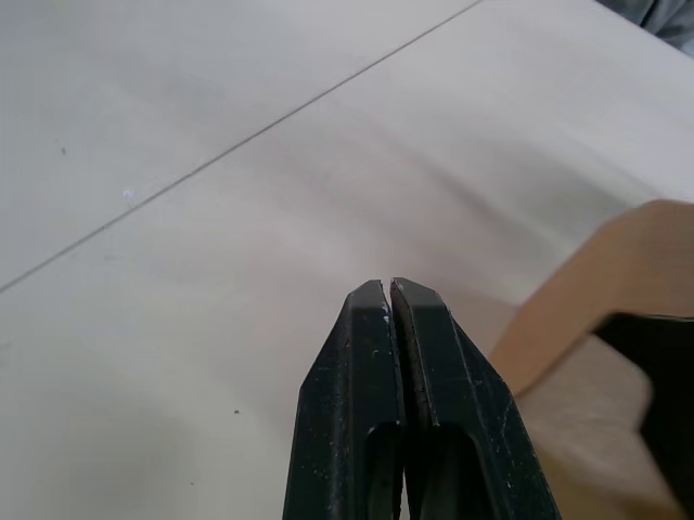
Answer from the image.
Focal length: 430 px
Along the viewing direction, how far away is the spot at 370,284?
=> Along the camera's viewing axis, the spot at 370,284 is 8.9 centimeters out.
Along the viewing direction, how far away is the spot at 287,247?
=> Along the camera's viewing axis, the spot at 287,247 is 20.4 centimeters out.
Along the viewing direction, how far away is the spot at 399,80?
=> Along the camera's viewing axis, the spot at 399,80 is 29.3 centimeters out.
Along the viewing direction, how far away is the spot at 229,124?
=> Along the camera's viewing axis, the spot at 229,124 is 24.3 centimeters out.
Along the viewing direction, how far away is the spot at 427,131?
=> Along the camera's viewing axis, the spot at 427,131 is 26.8 centimeters out.
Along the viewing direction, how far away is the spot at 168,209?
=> Along the camera's viewing axis, the spot at 168,209 is 21.0 centimeters out.
